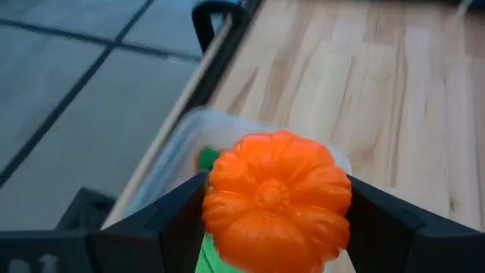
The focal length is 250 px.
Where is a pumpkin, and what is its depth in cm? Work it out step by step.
Location: (276, 200)
Edge pixels: (203, 202), (349, 202)
Apparent size = 349 − 203 = 146 px
Physical size ≈ 4.5 cm
Distance from the camera = focal length × physical size ÷ apparent size = 250 × 4.5 ÷ 146 = 7.7 cm
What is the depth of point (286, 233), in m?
0.068
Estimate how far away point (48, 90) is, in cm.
167.9
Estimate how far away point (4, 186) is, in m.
1.350
